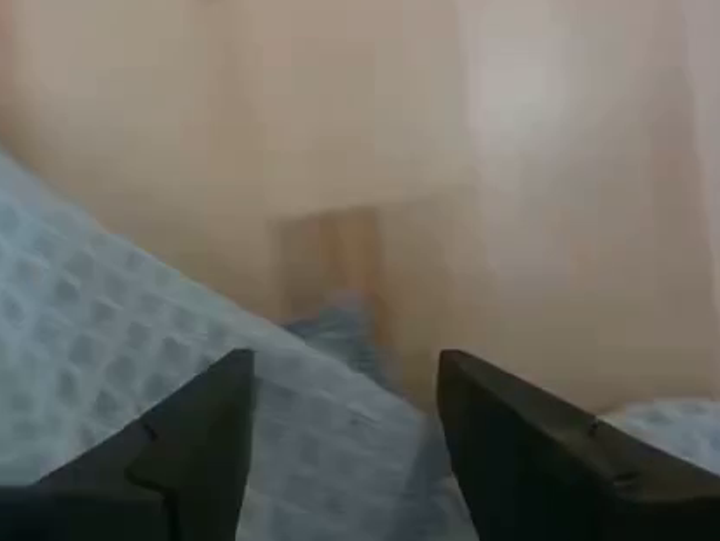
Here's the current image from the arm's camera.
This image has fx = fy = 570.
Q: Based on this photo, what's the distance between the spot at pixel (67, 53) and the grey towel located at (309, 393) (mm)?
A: 94mm.
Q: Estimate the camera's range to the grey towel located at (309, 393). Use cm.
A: 10.7cm.
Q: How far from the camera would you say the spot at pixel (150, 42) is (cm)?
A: 12.2cm.
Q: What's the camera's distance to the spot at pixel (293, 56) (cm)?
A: 12.2cm.
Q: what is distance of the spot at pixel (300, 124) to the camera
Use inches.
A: 4.8in.
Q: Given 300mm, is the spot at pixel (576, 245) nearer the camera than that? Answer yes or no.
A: Yes.
